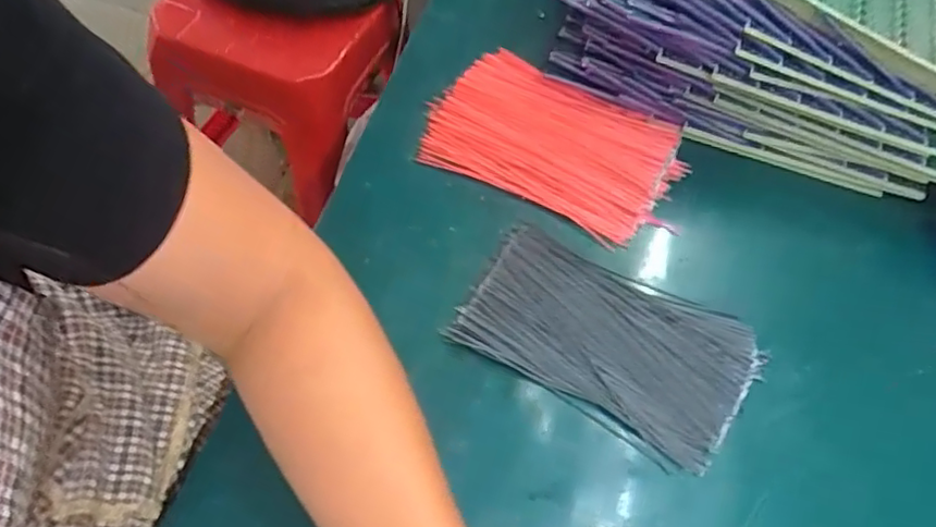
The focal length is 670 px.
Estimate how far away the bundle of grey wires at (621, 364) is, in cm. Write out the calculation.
Edge pixels: (488, 268), (736, 415)
Physical size ≈ 18.8 cm
Size in the image = sqrt((736 - 488)^2 + (415 - 268)^2) = 288 px
Depth = focal length * physical size / size in the image = 670 * 18.8 / 288 = 43.7 cm
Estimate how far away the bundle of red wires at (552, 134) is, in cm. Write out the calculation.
Edge pixels: (437, 97), (662, 197)
Physical size ≈ 19.5 cm
Size in the image = sqrt((662 - 437)^2 + (197 - 97)^2) = 246 px
Depth = focal length * physical size / size in the image = 670 * 19.5 / 246 = 53.1 cm
